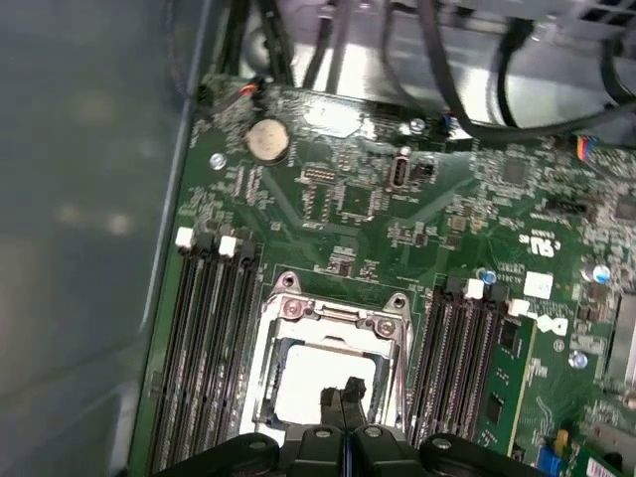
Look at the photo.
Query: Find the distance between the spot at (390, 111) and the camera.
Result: 0.197 metres
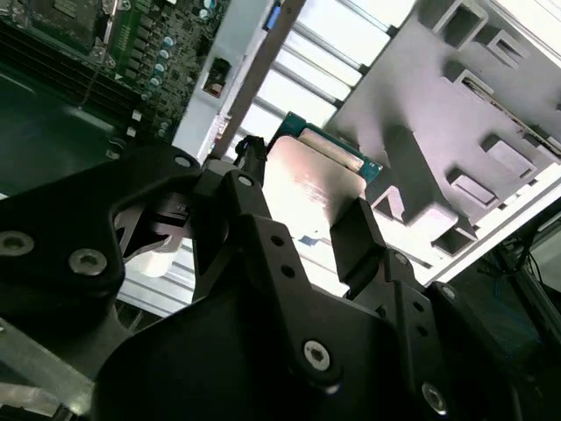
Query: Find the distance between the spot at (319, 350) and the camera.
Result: 0.067 metres
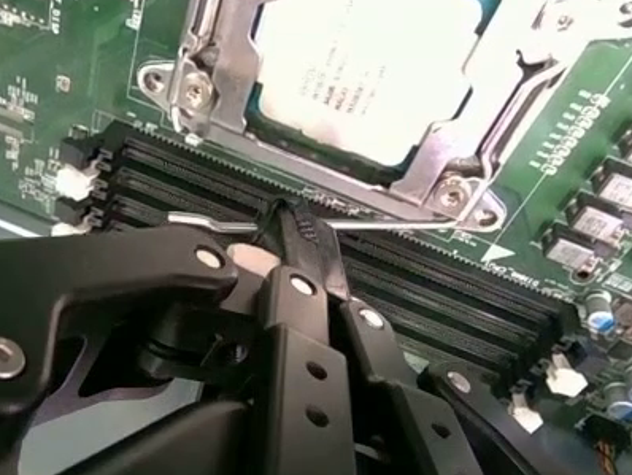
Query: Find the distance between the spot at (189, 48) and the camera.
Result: 0.153 metres
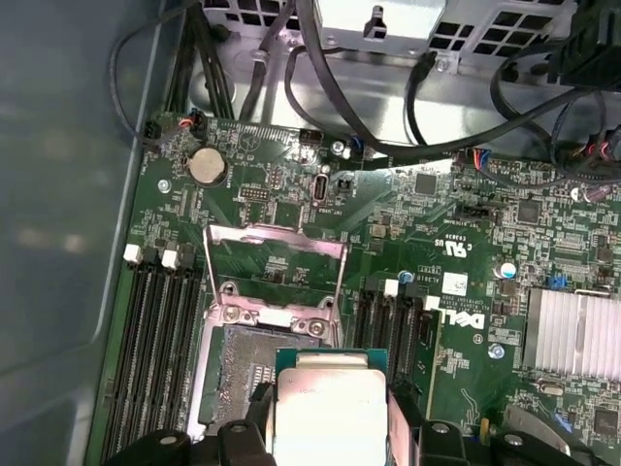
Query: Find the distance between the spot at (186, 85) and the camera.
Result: 0.242 metres
